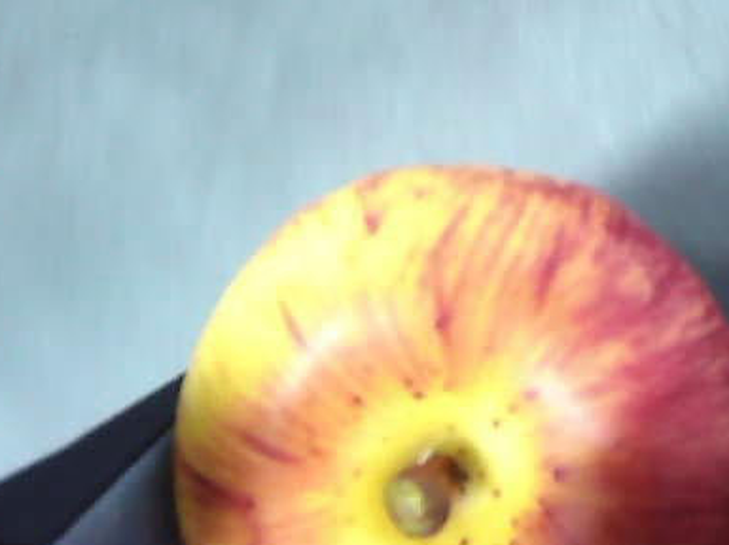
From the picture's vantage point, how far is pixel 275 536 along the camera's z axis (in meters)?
0.087

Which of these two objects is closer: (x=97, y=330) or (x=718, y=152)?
(x=718, y=152)

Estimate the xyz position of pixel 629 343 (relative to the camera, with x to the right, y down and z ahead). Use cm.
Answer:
(2.6, 0.7, 8.1)

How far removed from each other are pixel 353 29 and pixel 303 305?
167mm

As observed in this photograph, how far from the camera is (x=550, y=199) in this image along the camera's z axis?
3.43 inches

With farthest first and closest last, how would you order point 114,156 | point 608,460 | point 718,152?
1. point 114,156
2. point 718,152
3. point 608,460

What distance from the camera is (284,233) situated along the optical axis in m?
0.096

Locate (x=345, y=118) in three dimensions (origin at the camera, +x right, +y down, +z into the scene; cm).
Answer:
(-0.5, -4.3, 23.8)

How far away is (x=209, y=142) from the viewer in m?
0.243

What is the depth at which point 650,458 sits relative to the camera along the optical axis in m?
0.081

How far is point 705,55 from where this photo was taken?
225 mm

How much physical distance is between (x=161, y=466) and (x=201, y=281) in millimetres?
144

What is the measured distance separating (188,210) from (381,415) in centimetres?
17.0

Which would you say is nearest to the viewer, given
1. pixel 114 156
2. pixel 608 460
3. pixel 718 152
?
pixel 608 460

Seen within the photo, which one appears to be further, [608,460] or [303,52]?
[303,52]

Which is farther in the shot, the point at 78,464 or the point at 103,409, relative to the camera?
the point at 103,409

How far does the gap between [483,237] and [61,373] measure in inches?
7.53

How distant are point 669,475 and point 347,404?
0.104 ft

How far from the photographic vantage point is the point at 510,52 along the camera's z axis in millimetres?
232

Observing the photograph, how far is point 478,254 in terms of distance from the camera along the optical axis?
84mm

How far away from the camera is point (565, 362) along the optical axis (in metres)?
0.081

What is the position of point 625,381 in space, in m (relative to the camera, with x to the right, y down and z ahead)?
(0.025, 0.011, 0.081)

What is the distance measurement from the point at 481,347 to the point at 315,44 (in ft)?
0.570
